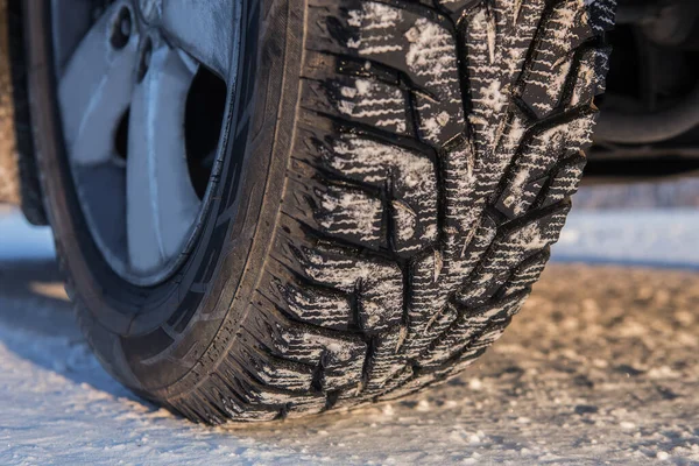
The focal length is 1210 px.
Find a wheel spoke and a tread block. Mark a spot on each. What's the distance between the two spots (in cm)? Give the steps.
Wheel spoke: pixel (160, 162), depth ~ 78.9 cm
Tread block: pixel (395, 182), depth ~ 63.9 cm
Offset in the image plane ~ 15.0 cm
Depth offset = 78.9 - 63.9 = 15.0 cm
Distance = sqrt(offset in the image plane**2 + depth offset**2) = sqrt(15.0**2 + 15.0**2) = 21.2 cm
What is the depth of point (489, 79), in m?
0.64
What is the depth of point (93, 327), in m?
0.82
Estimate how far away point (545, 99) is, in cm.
66.3
